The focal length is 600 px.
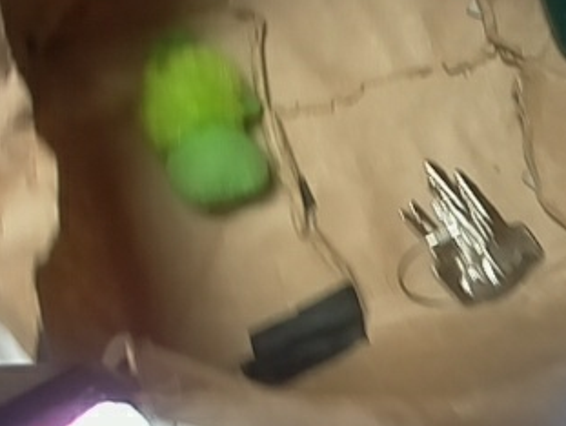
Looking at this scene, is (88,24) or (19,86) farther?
(88,24)

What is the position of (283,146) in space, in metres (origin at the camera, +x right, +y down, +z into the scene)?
(0.000, -0.028, 0.261)

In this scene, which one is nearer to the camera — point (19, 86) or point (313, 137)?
point (19, 86)

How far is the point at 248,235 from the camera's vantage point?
262 mm

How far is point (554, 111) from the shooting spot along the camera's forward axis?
0.25 meters

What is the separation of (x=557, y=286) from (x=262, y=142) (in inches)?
5.48

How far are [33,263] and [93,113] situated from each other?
136 millimetres

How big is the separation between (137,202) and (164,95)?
52mm

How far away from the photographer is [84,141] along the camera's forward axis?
10.53 inches

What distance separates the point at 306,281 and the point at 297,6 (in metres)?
0.12

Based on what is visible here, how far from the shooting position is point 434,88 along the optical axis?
0.26 m

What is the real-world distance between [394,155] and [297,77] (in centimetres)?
5.5

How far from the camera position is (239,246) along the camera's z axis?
0.26 m

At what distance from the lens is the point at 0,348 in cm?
27.3

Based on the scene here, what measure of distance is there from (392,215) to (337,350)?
0.06 m

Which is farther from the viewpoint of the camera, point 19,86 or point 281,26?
point 281,26

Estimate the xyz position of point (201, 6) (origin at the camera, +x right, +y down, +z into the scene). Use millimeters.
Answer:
(-37, -91, 267)

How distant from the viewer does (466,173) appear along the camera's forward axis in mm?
257

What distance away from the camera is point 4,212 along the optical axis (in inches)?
6.18

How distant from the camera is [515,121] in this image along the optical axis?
0.839 ft

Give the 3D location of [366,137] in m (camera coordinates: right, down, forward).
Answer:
(0.036, -0.033, 0.262)
